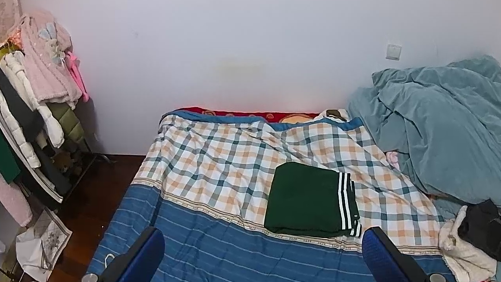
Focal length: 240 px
- Does a 0.5 m opening suffice to grasp the green garment at [313, 202] across its width? Write 1 for yes and 0 for no.
- 1
- How far into the scene is the teal cloth at [459, 131], counting from the camera?
- Approx. 0.74 m
- Is the checked blanket at [215, 166] or is the green garment at [313, 202] the farther one from the camera?
- The checked blanket
- Using depth, how far is the green garment at [313, 202] from the checked blanket at [215, 166]?
- Approx. 0.47 m
